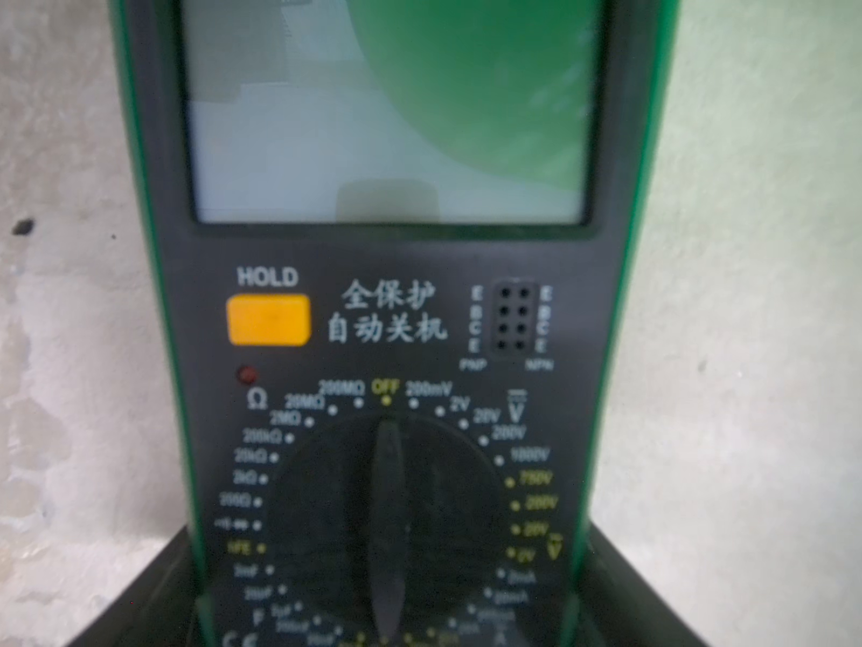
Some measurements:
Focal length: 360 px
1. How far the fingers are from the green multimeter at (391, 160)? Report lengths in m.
Close to 0.083 metres.
